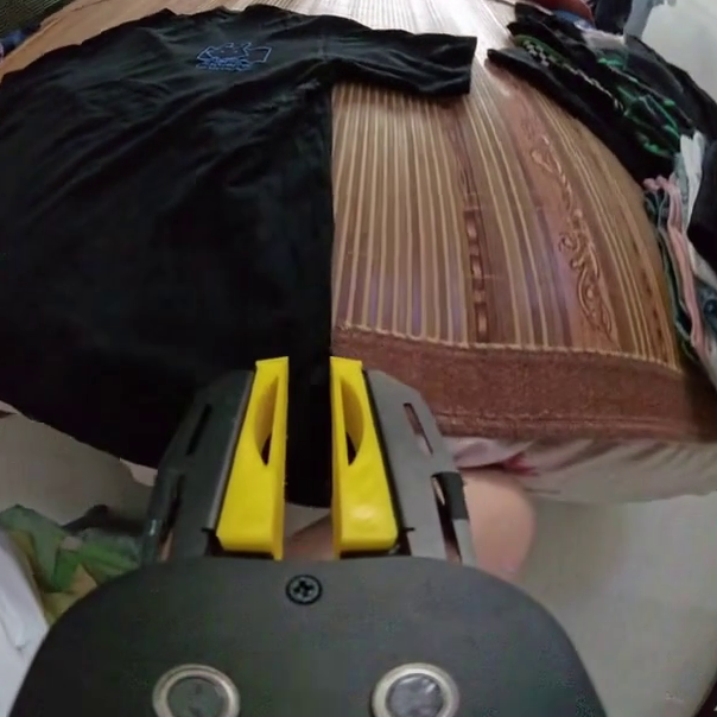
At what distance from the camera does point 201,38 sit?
353 millimetres

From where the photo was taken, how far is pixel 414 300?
254 mm

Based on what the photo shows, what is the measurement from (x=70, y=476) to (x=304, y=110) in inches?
38.81

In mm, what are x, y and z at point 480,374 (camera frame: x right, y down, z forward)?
(89, 13, 239)

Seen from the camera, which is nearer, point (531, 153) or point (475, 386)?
point (475, 386)

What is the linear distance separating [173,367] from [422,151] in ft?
1.05

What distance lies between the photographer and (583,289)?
0.813 ft

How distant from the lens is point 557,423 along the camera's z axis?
0.724ft

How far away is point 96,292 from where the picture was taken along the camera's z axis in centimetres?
21.9

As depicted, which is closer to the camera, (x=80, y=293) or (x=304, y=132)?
(x=80, y=293)

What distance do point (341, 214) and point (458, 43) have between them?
1.397ft

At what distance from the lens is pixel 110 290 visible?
22.1 cm

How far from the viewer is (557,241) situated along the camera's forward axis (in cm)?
26.3

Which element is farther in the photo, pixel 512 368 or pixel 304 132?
pixel 304 132

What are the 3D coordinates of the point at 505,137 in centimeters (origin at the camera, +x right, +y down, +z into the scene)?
(17.5, -24.2, 31.1)

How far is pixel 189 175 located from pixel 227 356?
188 millimetres

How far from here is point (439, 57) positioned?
37.4cm

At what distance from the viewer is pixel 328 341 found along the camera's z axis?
0.22 metres

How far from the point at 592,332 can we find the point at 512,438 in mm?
108

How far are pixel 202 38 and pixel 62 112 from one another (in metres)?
0.27

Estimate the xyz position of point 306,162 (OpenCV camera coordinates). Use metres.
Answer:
(-0.044, -0.181, 0.274)
